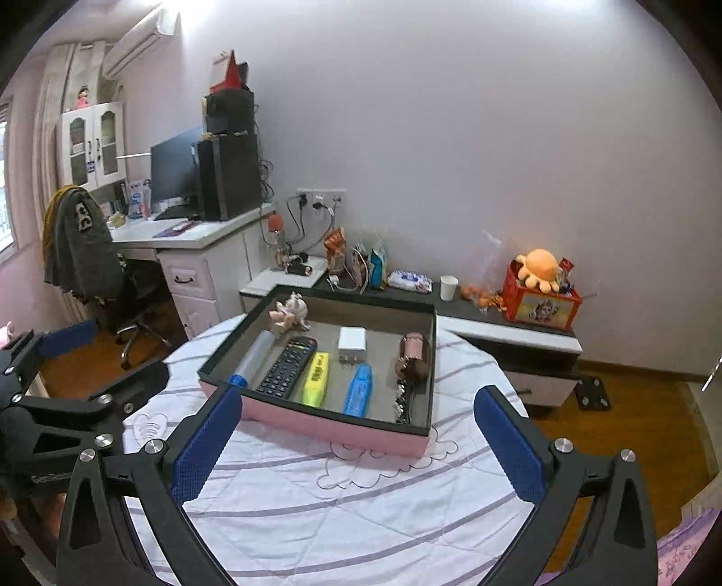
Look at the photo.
- distance from camera to the white charger block: 40.6 cm.
- the white charger block width, estimated: 3.9 cm.
- farthest of the yellow highlighter and the tray at x=387, y=320: The tray.
- the figurine at x=289, y=314 depth from viewpoint: 42.8 cm.
